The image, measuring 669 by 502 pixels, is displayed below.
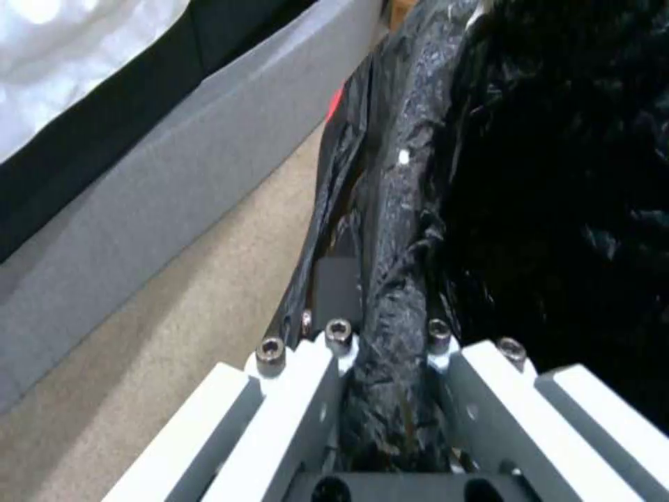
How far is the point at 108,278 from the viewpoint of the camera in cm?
49.3

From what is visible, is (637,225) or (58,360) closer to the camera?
(637,225)

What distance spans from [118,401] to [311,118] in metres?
0.53

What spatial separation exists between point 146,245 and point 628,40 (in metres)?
0.57

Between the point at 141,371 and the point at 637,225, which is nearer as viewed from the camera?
the point at 637,225

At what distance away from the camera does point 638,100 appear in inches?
6.56

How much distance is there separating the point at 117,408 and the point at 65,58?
1.110 feet

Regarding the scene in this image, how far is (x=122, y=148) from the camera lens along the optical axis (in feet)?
1.41

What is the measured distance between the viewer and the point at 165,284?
1.842 feet

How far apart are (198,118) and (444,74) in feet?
1.52

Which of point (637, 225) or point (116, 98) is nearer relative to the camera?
point (637, 225)

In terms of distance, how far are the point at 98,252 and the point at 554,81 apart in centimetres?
52.7

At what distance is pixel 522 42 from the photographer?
0.16 m

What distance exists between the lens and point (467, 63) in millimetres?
138

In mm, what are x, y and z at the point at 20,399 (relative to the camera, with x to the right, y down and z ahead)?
(-428, 154, 459)

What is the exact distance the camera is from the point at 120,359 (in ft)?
1.63

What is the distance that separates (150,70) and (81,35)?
13.0 cm

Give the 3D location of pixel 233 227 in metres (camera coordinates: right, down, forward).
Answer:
(-0.187, -0.031, 0.631)

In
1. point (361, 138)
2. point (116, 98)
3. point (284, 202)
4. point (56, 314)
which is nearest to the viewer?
point (361, 138)

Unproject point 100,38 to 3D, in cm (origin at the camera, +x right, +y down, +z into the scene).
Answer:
(-22.0, -14.9, 31.6)

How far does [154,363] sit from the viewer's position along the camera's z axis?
49.5 centimetres

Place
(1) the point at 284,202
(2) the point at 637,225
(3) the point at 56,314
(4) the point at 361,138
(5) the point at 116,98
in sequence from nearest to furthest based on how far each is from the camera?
1. (4) the point at 361,138
2. (2) the point at 637,225
3. (5) the point at 116,98
4. (3) the point at 56,314
5. (1) the point at 284,202

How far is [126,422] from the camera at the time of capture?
0.45m
